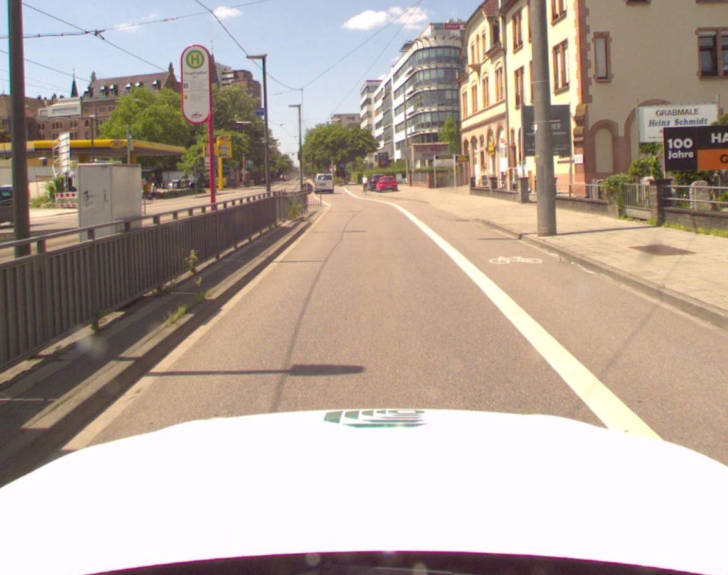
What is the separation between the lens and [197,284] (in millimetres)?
8071

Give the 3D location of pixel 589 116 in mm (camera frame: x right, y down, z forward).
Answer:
(9813, -7298, 25976)

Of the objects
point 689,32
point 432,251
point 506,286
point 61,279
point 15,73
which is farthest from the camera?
point 689,32

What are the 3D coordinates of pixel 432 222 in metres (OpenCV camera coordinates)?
(2.13, -2.02, 19.06)

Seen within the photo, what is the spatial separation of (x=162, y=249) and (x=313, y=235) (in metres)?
8.17

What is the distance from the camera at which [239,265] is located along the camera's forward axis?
9.91 meters

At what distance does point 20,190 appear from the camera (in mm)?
4781

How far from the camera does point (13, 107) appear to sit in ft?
15.3

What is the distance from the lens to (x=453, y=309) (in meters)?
7.06

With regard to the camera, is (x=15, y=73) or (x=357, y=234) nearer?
(x=15, y=73)

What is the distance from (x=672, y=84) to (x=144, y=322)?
1052 inches

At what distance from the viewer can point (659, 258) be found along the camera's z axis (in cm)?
951

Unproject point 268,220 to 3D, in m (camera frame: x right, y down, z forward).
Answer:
(-2.37, -1.69, 15.43)

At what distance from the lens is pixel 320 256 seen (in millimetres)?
11607

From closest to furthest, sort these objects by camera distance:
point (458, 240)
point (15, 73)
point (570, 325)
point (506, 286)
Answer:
1. point (15, 73)
2. point (570, 325)
3. point (506, 286)
4. point (458, 240)

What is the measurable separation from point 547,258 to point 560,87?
69.5 ft

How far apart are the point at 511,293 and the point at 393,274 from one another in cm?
216

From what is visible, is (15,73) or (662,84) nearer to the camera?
(15,73)

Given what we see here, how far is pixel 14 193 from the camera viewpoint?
15.8 ft

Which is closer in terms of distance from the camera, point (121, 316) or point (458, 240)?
point (121, 316)

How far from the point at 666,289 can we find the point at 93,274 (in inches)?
248

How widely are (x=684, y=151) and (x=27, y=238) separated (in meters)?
13.8

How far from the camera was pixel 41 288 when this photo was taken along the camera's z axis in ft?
15.8
